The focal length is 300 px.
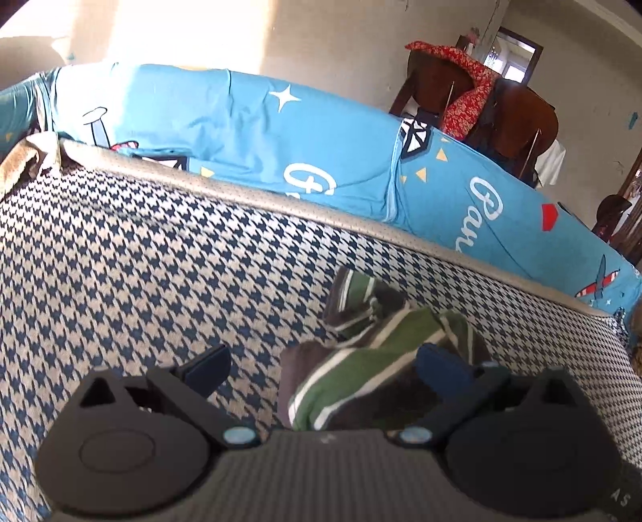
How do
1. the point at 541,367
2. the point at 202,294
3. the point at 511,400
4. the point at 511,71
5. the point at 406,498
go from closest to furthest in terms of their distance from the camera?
the point at 406,498
the point at 511,400
the point at 202,294
the point at 541,367
the point at 511,71

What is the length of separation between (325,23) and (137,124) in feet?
2.992

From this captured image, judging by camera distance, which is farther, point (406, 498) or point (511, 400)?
point (511, 400)

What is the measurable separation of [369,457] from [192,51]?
0.974 metres

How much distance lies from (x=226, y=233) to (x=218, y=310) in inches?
4.55

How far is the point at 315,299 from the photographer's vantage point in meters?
0.332

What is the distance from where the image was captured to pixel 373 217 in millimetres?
461

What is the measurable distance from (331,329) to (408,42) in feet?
5.343

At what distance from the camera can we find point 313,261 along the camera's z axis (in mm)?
372

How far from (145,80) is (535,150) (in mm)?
1324

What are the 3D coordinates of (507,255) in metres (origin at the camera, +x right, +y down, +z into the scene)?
(0.345, -0.041, 0.501)

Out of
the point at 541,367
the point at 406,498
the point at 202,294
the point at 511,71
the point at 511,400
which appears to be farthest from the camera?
the point at 511,71

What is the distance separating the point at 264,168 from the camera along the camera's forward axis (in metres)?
0.418

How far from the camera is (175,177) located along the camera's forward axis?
0.382 m

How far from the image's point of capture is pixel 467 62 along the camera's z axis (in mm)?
889

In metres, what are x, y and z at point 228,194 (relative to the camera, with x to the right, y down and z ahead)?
(-0.143, -0.119, 0.404)

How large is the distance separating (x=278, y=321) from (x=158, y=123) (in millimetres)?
367

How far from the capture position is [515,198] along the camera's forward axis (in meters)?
0.454

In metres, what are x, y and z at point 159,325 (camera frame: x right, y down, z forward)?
(-0.160, 0.046, 0.250)

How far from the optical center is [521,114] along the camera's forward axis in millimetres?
900

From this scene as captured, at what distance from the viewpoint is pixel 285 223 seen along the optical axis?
399 mm

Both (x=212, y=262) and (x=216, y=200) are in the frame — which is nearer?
(x=212, y=262)

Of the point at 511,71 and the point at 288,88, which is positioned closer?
the point at 288,88
